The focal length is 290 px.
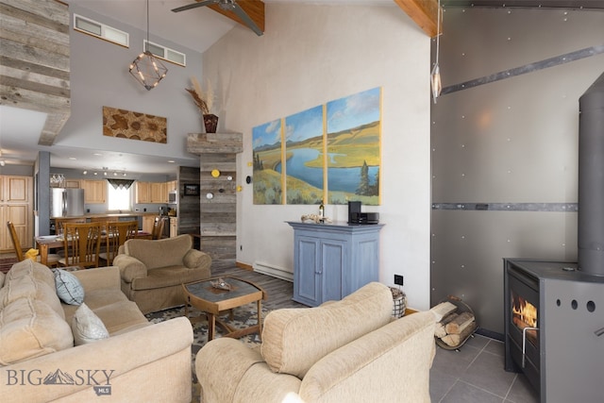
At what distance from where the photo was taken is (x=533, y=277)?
6.11 feet

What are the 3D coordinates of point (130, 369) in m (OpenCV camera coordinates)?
(-0.81, 0.80, 1.36)

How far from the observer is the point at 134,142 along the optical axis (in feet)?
18.9

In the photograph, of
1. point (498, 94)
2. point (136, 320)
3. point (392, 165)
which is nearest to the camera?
point (136, 320)

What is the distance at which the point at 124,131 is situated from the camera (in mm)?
5625

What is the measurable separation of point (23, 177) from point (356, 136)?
9.21 meters

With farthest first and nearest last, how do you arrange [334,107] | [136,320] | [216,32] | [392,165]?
[216,32] → [334,107] → [392,165] → [136,320]

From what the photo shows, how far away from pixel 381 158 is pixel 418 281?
1.51m

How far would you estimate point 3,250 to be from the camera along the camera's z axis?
24.7 feet

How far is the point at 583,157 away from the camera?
1.83 meters

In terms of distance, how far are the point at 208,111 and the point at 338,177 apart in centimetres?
352

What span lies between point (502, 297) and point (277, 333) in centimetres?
258

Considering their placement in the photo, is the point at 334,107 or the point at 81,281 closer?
the point at 81,281

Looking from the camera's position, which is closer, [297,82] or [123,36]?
[297,82]

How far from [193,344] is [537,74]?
387cm

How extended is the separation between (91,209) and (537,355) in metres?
11.0

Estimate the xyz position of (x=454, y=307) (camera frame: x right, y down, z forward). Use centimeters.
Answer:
(153, 106, 288)

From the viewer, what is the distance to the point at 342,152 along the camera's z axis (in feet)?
13.1

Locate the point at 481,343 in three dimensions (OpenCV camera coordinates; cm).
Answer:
(168, 133, 269)

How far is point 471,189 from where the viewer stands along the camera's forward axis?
114 inches

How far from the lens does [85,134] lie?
5203 millimetres

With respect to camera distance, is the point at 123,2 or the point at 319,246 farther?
the point at 123,2

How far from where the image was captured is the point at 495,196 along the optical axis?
2738mm
